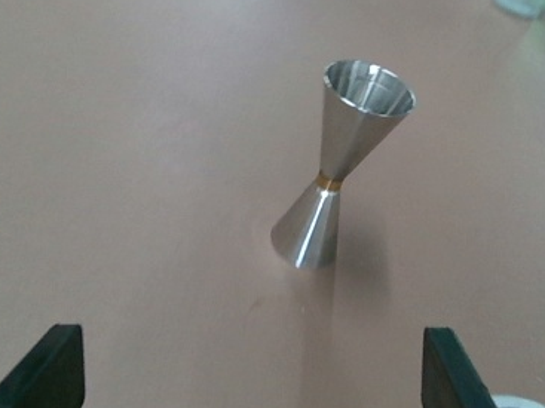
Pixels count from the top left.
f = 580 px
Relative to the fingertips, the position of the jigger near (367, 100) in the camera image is higher.
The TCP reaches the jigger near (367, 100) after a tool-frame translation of 5.0 cm right, 6.1 cm up and 14.2 cm forward.
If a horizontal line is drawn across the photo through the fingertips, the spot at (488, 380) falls below it.
